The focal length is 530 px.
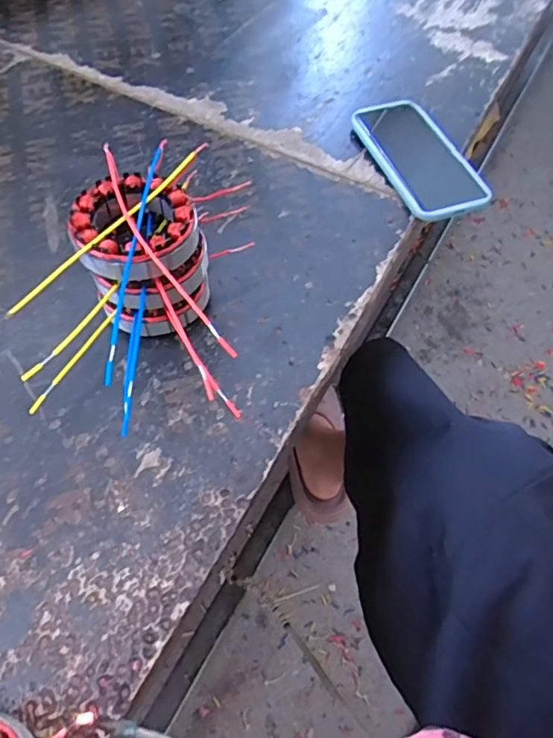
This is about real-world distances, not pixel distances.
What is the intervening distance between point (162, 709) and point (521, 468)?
541mm

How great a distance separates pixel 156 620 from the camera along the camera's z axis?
32.0 cm

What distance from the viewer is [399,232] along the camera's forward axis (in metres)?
0.49

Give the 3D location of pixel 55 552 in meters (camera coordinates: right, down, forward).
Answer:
(-0.143, 0.119, 0.341)

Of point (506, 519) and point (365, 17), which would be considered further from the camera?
point (365, 17)

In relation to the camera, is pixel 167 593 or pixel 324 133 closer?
pixel 167 593

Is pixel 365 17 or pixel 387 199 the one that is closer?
pixel 387 199

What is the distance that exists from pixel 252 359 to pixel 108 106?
1.216 feet

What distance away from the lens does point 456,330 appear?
3.623 feet

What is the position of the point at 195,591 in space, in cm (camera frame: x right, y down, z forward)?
(-5.1, 14.0, 33.0)

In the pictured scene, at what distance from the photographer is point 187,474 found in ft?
1.21

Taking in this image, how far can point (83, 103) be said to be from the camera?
23.05 inches

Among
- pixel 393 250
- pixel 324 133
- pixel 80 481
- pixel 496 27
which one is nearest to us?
pixel 80 481

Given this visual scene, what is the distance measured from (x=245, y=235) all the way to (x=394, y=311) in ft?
1.69

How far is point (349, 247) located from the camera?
483 millimetres

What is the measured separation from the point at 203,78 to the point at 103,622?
0.58m

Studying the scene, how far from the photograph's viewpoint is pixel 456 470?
0.36m

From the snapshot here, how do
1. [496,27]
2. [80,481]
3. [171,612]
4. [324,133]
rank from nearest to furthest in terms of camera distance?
[171,612]
[80,481]
[324,133]
[496,27]

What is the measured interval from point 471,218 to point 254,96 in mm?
830

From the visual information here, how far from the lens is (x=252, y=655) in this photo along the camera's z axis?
80.1 cm

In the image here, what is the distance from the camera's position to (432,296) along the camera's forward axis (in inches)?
45.25

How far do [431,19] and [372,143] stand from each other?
0.31m

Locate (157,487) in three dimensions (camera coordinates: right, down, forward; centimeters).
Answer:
(-8.2, 8.2, 36.3)
